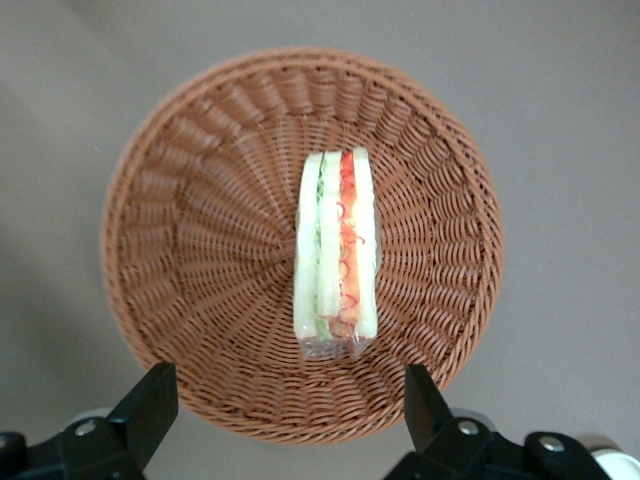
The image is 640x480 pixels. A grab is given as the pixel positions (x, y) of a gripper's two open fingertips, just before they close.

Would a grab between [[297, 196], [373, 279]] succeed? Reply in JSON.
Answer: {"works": false, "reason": "finger_hits_object"}

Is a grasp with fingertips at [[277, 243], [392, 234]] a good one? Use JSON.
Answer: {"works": true}

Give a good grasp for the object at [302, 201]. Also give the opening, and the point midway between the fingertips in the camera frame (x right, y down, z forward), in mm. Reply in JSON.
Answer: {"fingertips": [[279, 237], [392, 238]], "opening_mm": 71, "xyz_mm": [8, -5, 244]}

